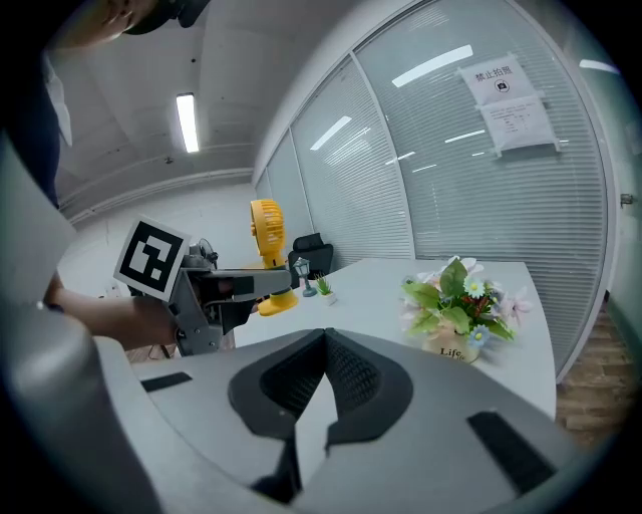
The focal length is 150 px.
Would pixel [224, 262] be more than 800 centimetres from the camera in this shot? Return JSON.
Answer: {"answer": false}
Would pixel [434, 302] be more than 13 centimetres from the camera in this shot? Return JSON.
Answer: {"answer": true}
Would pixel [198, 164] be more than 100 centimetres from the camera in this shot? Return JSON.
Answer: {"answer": true}
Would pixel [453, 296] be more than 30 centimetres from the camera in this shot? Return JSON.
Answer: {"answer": false}
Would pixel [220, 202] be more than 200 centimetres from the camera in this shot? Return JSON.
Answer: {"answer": true}
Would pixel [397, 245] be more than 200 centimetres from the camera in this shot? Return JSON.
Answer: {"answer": false}
